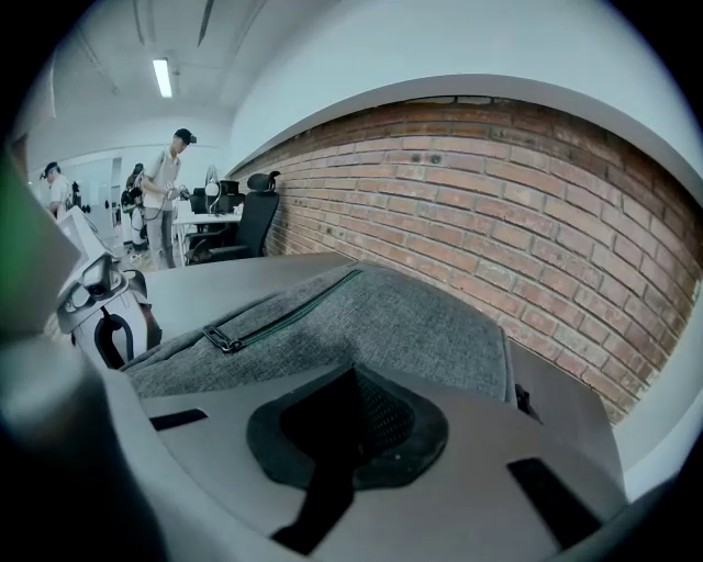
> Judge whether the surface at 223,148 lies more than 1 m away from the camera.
Yes.
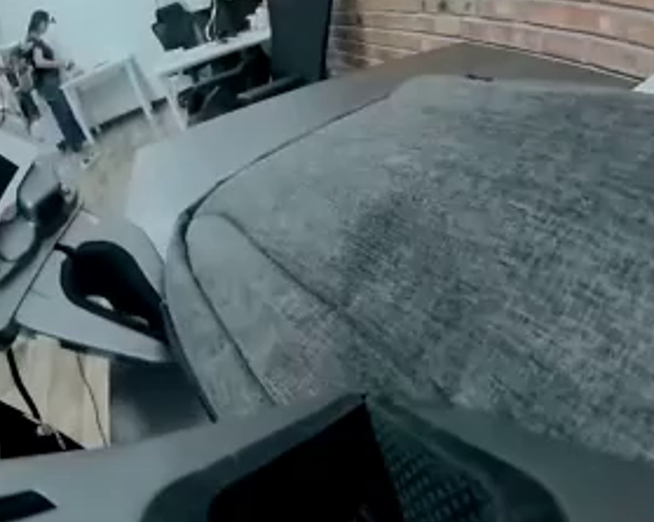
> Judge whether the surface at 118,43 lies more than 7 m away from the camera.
No.
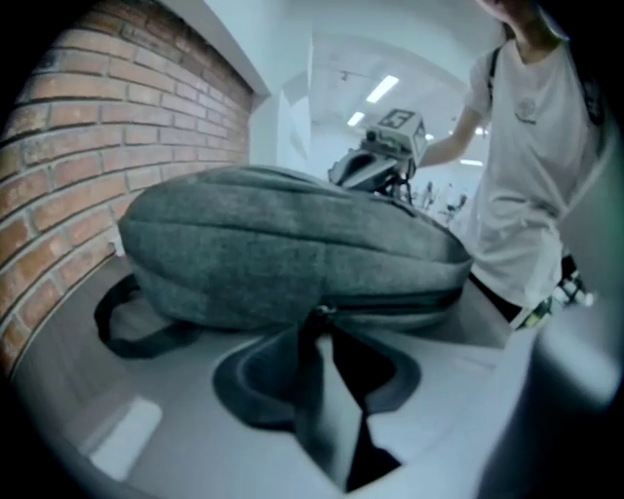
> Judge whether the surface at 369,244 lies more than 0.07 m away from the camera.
Yes.
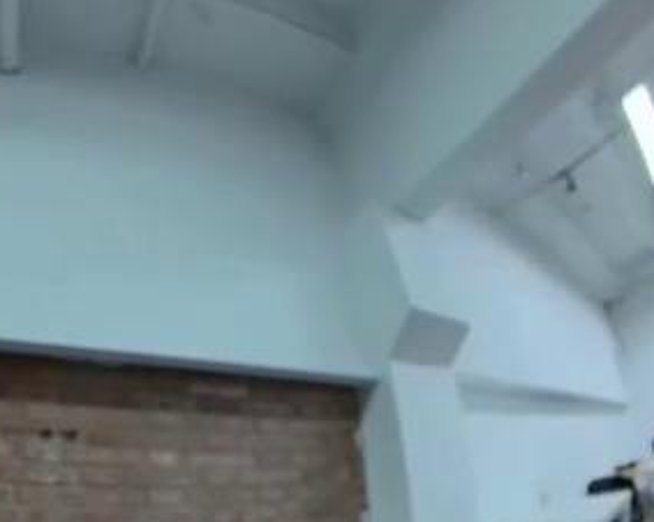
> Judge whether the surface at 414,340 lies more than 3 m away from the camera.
No.
